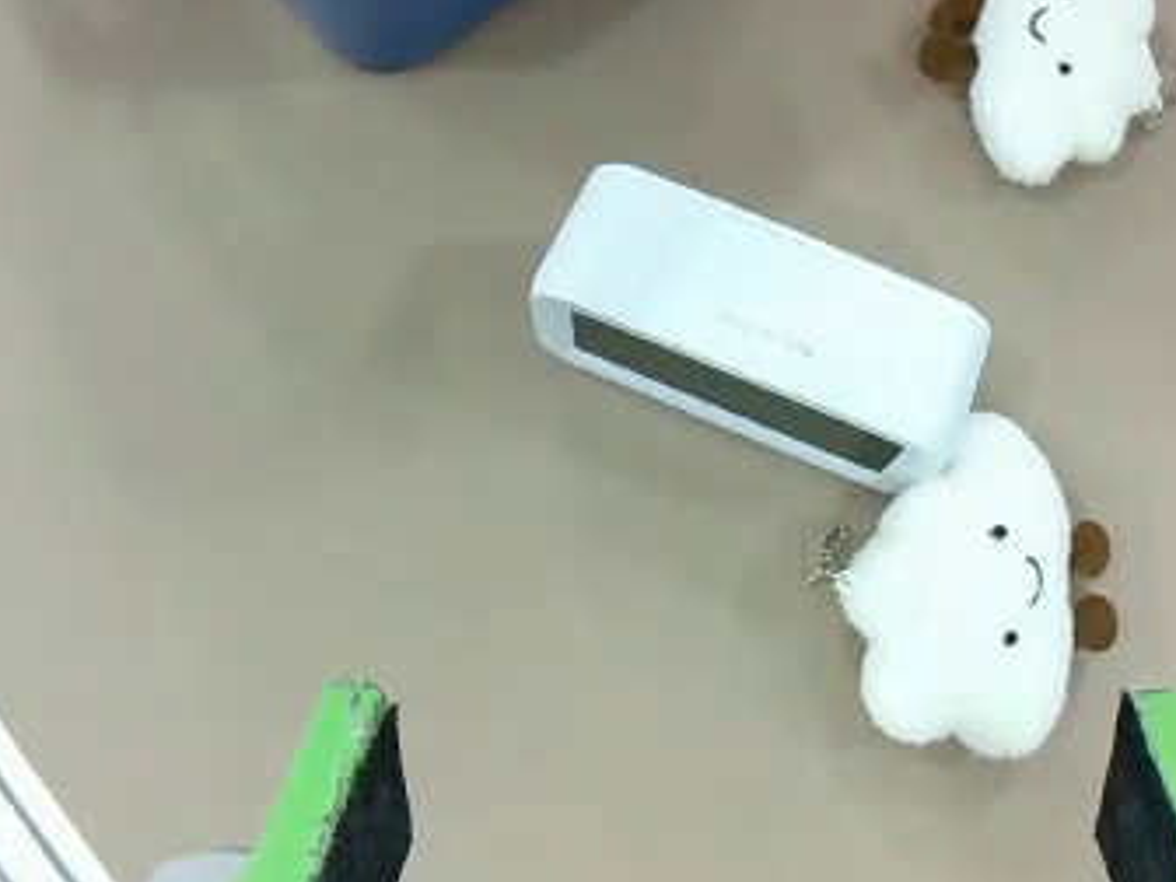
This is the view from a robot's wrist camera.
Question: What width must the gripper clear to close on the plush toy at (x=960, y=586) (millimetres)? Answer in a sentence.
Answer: I'd estimate 89 mm.

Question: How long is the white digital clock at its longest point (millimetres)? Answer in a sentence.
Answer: It comes to about 133 mm.

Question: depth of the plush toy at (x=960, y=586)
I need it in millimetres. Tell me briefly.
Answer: 379 mm.

